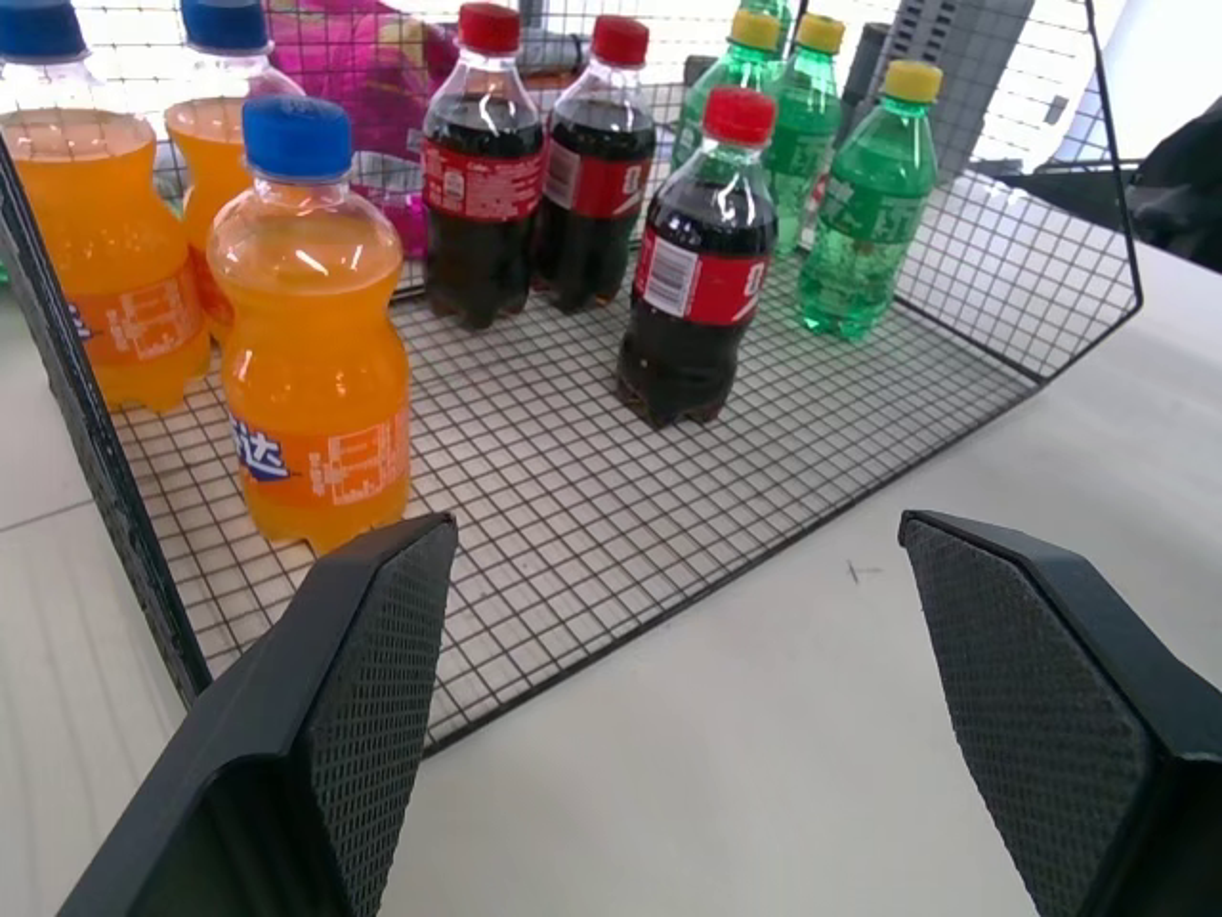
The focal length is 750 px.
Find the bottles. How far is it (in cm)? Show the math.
Location: (316, 344)
Edge pixels: (229, 333), (388, 313)
Apparent size = √((388 - 229)² + (333 - 313)²) = 160 px
True size ≈ 4.8 cm
Depth = focal length · true size / apparent size = 750 · 4.8 / 160 = 22.5 cm
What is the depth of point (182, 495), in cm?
30.0
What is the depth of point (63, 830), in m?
0.206
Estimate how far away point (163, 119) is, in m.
0.280
